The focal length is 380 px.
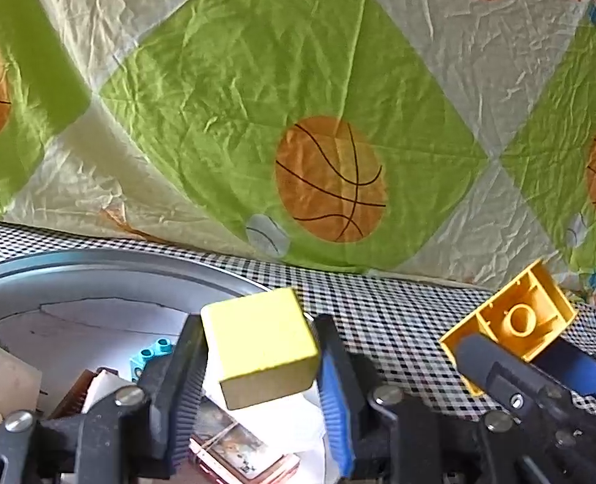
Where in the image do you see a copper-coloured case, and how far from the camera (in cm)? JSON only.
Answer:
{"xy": [242, 461], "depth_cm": 16.9}

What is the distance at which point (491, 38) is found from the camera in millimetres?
431

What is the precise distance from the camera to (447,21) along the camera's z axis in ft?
1.369

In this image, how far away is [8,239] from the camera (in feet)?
1.272

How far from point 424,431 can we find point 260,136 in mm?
409

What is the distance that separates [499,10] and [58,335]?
670 mm

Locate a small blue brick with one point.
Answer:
[150,354]

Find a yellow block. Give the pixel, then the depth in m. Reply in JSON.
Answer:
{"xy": [260, 346], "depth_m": 0.099}

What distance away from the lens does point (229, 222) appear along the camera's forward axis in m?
0.486

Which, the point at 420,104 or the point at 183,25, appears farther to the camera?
the point at 420,104

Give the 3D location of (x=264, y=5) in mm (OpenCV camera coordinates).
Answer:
(-33, -281, 381)

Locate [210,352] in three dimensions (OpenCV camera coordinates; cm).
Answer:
(-2.4, 3.1, 9.9)

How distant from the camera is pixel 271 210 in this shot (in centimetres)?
47.6

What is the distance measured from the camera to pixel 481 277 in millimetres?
554

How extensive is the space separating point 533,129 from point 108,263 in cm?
60.0

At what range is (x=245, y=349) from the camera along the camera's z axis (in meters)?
0.099

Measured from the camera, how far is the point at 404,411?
73 mm

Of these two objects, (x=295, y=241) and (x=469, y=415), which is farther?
(x=295, y=241)

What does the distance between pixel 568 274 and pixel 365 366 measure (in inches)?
26.96

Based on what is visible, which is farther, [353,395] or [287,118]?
[287,118]
